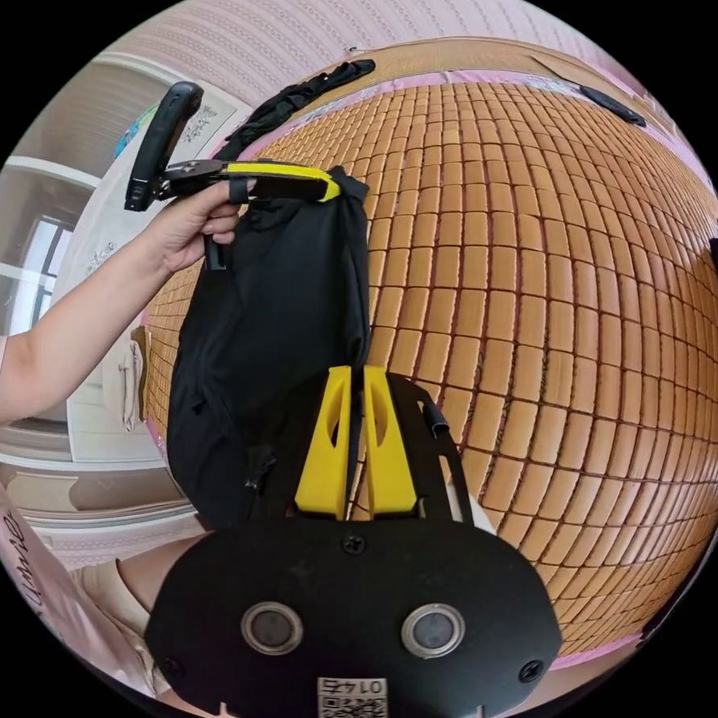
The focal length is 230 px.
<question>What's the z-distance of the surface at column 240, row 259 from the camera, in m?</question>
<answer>0.307 m</answer>
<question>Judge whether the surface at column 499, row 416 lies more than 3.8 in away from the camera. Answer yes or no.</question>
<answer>yes</answer>
